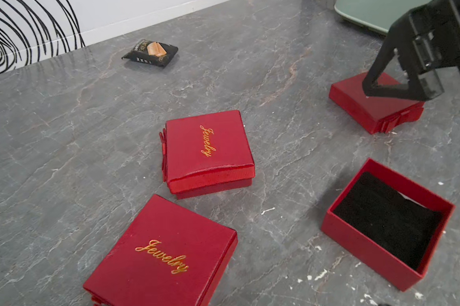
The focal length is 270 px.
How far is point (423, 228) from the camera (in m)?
0.238
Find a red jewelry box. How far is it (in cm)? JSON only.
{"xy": [157, 289], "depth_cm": 18.9}
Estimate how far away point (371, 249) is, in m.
0.217
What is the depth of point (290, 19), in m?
0.542
